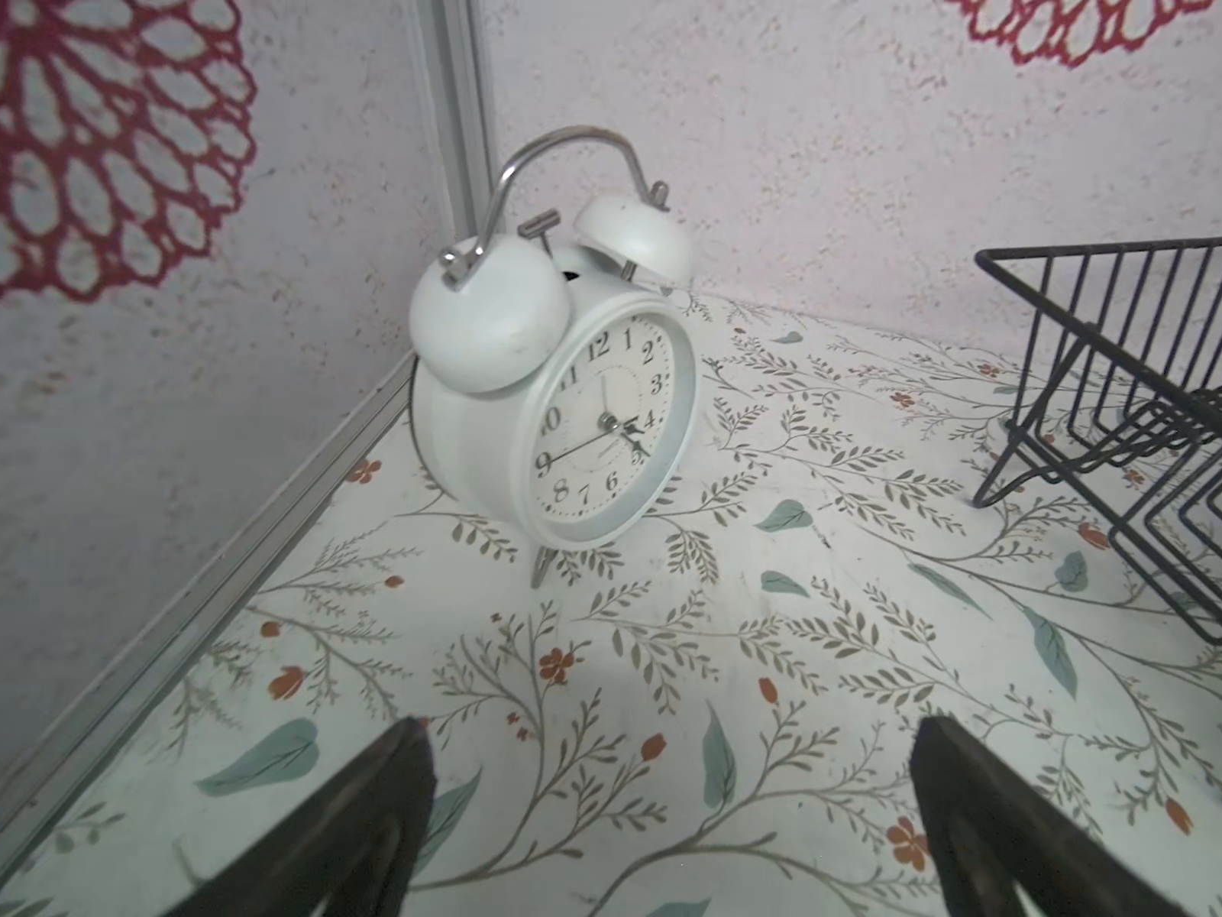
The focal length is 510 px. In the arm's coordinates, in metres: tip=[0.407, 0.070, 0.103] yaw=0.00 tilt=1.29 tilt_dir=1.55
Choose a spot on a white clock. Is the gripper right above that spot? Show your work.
White clock: at (558, 364)
Spot straight below the gripper: (653, 874)
Gap right in the image: about -0.037 m
Gap up in the image: about 0.101 m
Image right, in the arm's axes = (cos(yaw), sin(yaw)) = (cos(0.00), sin(0.00)) = (1.000, 0.000)
Image up, in the arm's axes = (-sin(yaw), cos(yaw)) = (0.000, 1.000)
Move = gap right * image right + gap up * image up = -0.037 * (1.000, 0.000) + 0.101 * (0.000, 1.000) = (-0.037, 0.101) m
New position = tip + move = (0.407, 0.070) + (-0.037, 0.101) = (0.370, 0.171) m
Distance to move = sqrt((-0.037)^2 + 0.101^2) = 0.108 m
Lined up (within 0.02 m)? 0.108 >= 0.02, so no
